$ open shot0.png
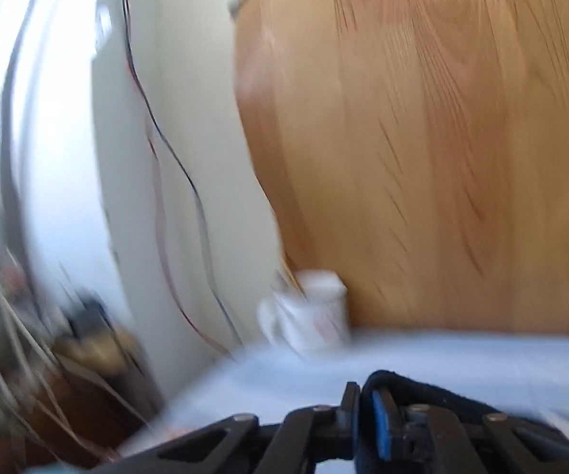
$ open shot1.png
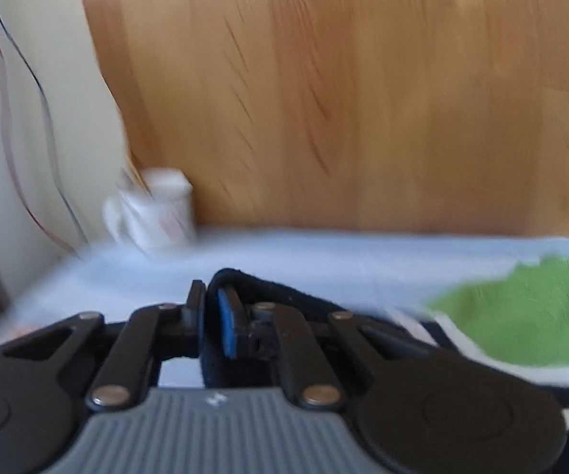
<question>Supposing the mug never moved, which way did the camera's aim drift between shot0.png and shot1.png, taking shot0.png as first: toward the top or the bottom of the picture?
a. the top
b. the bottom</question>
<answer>b.</answer>
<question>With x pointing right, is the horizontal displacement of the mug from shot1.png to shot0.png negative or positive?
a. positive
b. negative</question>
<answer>a.</answer>
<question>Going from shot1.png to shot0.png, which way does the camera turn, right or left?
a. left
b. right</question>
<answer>a.</answer>
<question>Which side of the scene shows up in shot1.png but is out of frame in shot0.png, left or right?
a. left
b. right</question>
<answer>b.</answer>
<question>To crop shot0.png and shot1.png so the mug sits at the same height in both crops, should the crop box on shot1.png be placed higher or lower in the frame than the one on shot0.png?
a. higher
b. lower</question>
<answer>a.</answer>
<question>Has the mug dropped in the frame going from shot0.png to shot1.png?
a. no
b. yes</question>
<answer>a.</answer>
